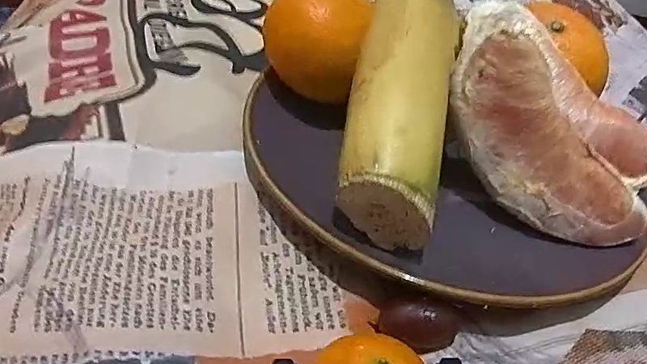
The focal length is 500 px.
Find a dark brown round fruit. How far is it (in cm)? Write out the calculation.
Pixel: (424, 323)
Opposite edges: (379, 310), (455, 336)
Size in the image = sqrt((455 - 379)^2 + (336 - 310)^2) = 80 px
Real size ≈ 2.7 cm
Depth = focal length * real size / size in the image = 500 * 2.7 / 80 = 16.9 cm
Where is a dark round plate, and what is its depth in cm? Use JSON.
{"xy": [479, 257], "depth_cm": 18.1}
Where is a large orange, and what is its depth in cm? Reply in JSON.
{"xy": [317, 20], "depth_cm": 19.3}
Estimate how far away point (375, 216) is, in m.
0.161
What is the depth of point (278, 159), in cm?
18.6
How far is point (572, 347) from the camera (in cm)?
16.7
